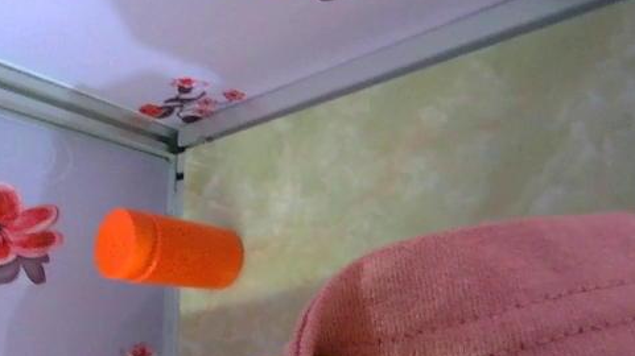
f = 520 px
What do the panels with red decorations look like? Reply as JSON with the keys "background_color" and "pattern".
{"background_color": "pale lilac-white", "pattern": "red flowers"}
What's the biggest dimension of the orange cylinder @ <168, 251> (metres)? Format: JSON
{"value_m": 0.118}
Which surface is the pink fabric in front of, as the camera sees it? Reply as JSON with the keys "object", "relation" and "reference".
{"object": "pink fabric", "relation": "in front of", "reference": "green marbled surface"}
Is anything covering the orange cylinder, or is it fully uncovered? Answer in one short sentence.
The orange cylinder is fully uncovered.
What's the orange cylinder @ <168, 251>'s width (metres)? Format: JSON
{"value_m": 0.051}
